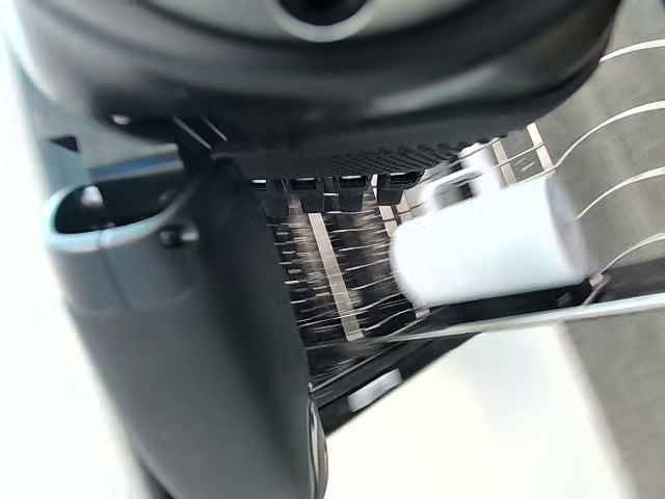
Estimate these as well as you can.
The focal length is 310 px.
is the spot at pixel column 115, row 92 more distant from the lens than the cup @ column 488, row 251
nope

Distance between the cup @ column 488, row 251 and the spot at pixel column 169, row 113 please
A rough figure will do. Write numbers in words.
eight inches

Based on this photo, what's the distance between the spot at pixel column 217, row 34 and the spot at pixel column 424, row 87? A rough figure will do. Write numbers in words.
one inch

